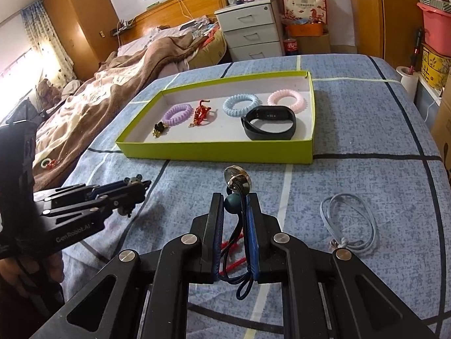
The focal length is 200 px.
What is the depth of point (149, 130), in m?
0.33
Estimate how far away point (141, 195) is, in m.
0.19
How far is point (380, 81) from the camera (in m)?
0.25
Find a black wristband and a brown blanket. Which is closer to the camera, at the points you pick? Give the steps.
Black wristband: pixel (260, 112), depth ≈ 24.7 cm
Brown blanket: pixel (59, 130), depth ≈ 70.6 cm
Depths: 24.7 < 70.6
Answer: black wristband
